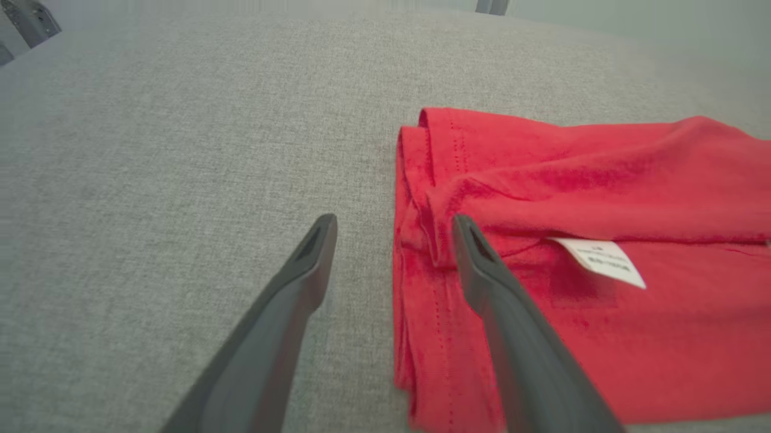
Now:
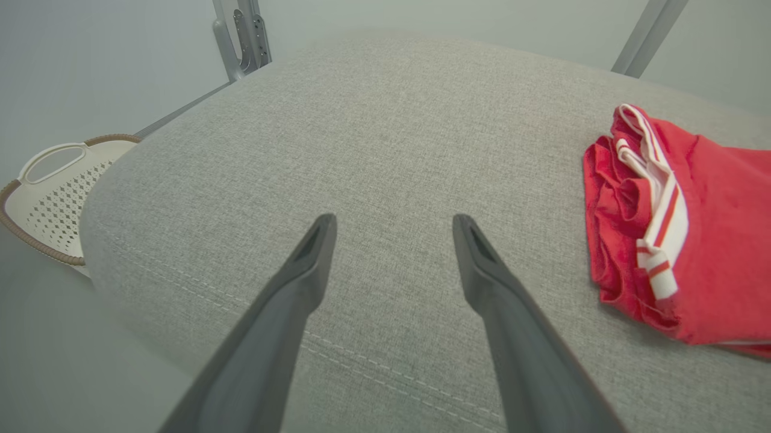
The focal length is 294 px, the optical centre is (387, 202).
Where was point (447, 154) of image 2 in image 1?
[197, 198]
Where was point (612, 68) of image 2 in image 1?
[475, 8]
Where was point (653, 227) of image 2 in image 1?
hidden
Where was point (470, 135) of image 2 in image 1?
[242, 151]
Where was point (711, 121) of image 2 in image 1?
[570, 57]
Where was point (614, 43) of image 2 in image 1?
out of view
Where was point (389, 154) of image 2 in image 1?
[92, 223]
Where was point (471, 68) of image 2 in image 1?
[270, 35]
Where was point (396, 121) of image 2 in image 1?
[121, 151]
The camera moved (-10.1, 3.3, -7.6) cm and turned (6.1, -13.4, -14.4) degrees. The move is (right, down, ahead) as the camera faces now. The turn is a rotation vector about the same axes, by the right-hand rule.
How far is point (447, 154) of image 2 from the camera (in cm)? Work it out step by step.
In image 1: (197, 198)
Lens distortion: small
With the camera's turn undone = (197, 198) rotated by (-6.1, 13.4, 14.4) degrees = (285, 194)
Parallax in x = 285 - 447 = -162 px
Pixels from centre = 285 - 387 = -102 px
Depth = (focal length * move right - pixels from centre * move ahead) / parallax = (294 * (-10.1) - (-102) * (-7.6)) / (-162) = (-2969.4 - 775.2) / (-162) = -3744.6 / (-162) = 23.1 cm
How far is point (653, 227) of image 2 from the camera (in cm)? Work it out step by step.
In image 1: hidden, so can't triangulate
Depth: about 16.0 cm
